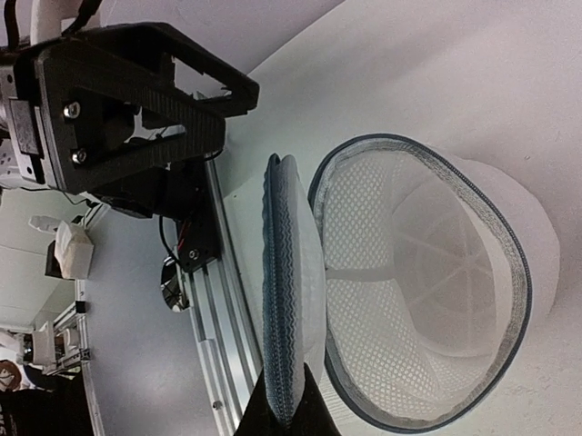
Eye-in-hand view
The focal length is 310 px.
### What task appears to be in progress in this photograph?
Handling a zippered mesh container

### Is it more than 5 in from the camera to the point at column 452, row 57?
Yes

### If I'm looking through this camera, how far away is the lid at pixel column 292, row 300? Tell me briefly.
Maybe 2.9 in.

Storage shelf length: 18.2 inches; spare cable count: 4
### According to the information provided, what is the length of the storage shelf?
The storage shelf is 18.2 inches long.

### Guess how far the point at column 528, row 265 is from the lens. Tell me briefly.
Somewhere near 7.4 in.

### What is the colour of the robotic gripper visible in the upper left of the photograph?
The gripper in the upper left is black.

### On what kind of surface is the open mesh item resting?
It is resting on a white surface.

